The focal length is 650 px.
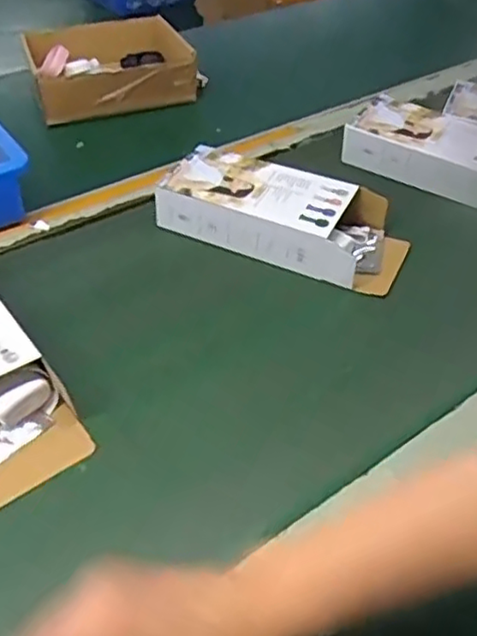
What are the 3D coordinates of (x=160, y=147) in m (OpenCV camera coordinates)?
(-0.110, -0.242, 0.919)

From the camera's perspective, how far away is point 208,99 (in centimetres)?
159.3

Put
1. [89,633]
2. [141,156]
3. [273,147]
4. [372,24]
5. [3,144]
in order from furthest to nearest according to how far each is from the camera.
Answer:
[372,24] > [141,156] > [273,147] > [3,144] > [89,633]

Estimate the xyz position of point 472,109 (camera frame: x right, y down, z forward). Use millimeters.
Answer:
(288, -258, 777)

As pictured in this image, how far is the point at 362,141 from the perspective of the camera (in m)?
0.744

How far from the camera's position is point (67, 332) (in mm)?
616

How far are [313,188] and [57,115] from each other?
37.9 centimetres

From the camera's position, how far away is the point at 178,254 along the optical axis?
2.152ft

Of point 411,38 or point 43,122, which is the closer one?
point 43,122

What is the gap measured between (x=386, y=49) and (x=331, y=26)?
0.404 ft

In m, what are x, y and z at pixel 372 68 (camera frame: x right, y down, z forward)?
(0.291, -0.542, 1.375)

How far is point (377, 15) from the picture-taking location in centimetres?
126.0

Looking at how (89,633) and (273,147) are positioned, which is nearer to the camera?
(89,633)

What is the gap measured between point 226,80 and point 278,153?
2.709ft

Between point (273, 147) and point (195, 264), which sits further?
point (273, 147)

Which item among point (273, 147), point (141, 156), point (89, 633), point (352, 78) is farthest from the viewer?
point (352, 78)

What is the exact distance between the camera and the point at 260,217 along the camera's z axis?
0.624 meters

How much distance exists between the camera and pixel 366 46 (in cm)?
132.8

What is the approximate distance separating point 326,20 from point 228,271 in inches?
34.93

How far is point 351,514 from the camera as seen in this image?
1.094 ft

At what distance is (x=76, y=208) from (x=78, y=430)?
296mm

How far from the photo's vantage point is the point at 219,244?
2.180 feet

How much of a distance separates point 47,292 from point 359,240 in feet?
1.020
